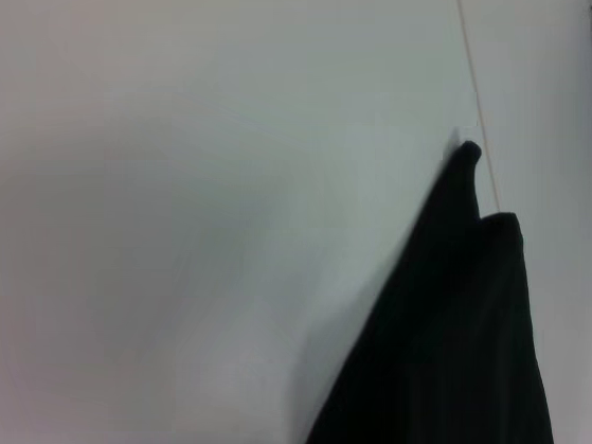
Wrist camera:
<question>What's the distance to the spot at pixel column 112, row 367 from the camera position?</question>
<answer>13.2 cm</answer>
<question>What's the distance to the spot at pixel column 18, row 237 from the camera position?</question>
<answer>11.4 cm</answer>
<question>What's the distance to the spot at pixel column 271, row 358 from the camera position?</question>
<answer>18.3 cm</answer>
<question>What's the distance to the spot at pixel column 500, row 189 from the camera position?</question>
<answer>41.8 cm</answer>
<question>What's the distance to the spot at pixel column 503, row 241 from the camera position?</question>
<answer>34.0 cm</answer>
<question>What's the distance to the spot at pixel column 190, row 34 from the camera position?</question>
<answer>15.6 cm</answer>
